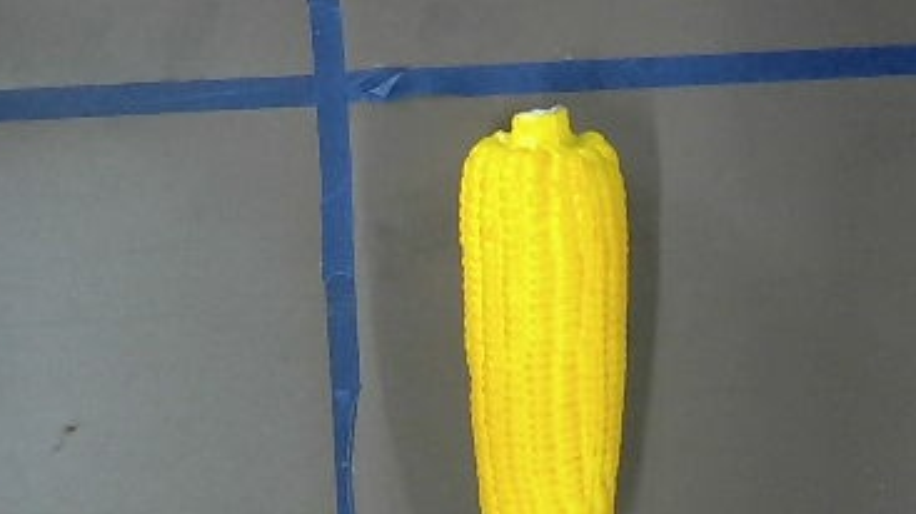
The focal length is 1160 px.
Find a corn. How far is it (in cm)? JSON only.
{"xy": [542, 185], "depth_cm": 34.3}
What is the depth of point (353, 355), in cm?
39.6
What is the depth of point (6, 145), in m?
0.371
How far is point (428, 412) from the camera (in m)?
0.403
